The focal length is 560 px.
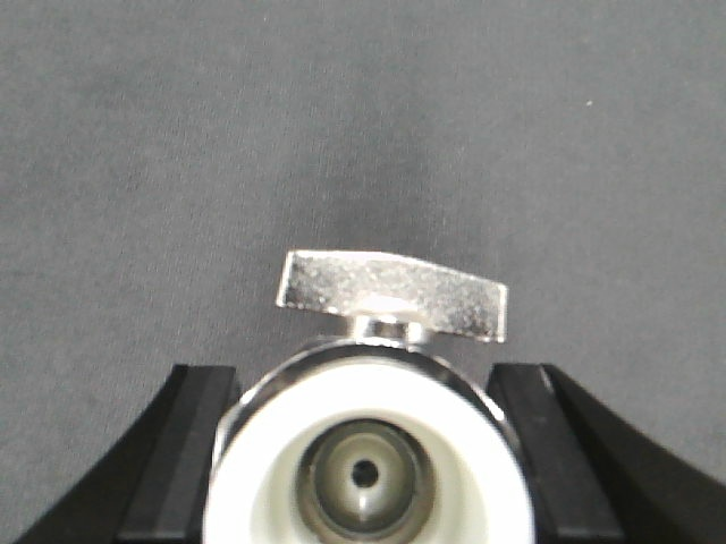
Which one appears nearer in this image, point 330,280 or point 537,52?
point 330,280

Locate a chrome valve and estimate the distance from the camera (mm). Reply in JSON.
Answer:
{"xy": [391, 295], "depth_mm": 119}

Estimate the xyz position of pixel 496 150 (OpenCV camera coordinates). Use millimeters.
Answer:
(95, -73, 398)

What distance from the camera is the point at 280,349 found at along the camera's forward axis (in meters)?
0.343

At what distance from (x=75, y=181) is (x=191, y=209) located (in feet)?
0.248

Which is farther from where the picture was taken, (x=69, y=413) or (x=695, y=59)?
(x=695, y=59)

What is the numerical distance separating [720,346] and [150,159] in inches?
15.39

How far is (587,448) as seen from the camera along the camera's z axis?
0.306ft

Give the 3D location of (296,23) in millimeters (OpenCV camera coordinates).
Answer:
(-49, -171, 417)

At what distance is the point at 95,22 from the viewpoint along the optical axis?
40.2 cm

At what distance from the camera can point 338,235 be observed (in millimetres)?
369

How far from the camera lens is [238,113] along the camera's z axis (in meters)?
0.390

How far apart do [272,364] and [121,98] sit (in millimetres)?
210

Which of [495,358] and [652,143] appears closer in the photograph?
[495,358]

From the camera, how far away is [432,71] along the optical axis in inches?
16.33

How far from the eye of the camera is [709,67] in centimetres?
43.5

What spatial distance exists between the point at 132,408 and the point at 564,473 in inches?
11.56

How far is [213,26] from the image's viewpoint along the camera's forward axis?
1.344 feet
